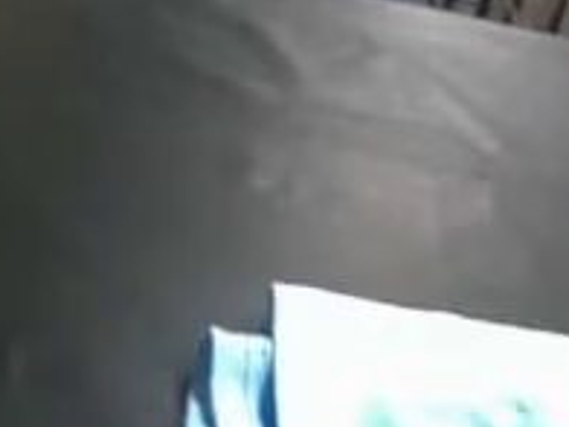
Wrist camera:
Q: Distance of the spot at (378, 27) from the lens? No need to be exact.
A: 55 centimeters
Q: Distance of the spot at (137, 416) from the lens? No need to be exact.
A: 26 centimeters
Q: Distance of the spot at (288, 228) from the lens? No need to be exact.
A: 36 centimeters
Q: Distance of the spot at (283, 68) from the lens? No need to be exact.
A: 48 centimeters
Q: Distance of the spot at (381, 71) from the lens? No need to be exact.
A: 50 centimeters
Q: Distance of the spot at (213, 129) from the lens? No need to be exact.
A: 41 centimeters
